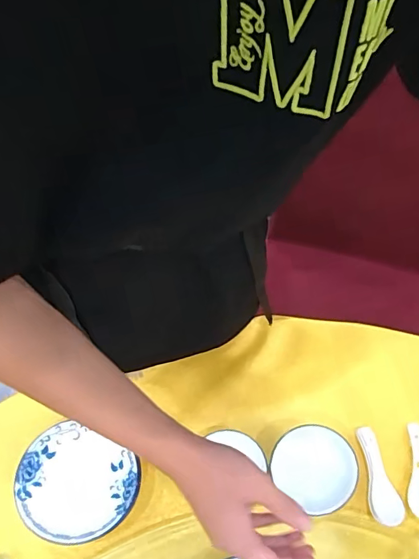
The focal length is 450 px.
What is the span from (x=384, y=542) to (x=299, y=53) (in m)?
0.609

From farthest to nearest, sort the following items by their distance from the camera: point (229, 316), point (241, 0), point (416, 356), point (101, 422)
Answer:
point (416, 356) > point (229, 316) > point (101, 422) > point (241, 0)

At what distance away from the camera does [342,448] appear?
0.571 metres

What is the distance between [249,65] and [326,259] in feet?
2.998

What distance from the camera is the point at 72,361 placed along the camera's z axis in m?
0.388

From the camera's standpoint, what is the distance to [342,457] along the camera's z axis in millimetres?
564

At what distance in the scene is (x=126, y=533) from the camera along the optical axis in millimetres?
595

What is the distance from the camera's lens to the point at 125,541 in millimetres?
589

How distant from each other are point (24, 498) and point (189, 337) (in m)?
0.320

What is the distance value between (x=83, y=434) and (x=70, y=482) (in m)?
0.066

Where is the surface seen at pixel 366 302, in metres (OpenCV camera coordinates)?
(0.399, 0.064, 1.103)

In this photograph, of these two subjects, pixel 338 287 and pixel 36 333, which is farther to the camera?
pixel 338 287

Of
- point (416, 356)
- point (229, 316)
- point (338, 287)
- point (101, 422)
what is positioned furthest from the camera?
point (338, 287)

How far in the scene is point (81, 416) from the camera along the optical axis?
0.375 metres

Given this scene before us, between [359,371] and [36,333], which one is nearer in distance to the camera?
[36,333]

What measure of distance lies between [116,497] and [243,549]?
0.969ft

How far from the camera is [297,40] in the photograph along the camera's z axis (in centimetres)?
24.9

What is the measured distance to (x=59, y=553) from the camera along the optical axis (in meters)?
0.587

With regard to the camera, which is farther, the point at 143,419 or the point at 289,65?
the point at 143,419

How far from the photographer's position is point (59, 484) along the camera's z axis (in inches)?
24.10

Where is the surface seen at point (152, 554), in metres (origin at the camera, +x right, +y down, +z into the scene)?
(-0.079, 0.380, 0.579)

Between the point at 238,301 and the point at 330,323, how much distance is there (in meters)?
0.223

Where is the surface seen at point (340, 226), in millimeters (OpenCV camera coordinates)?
(323, -121, 1101)
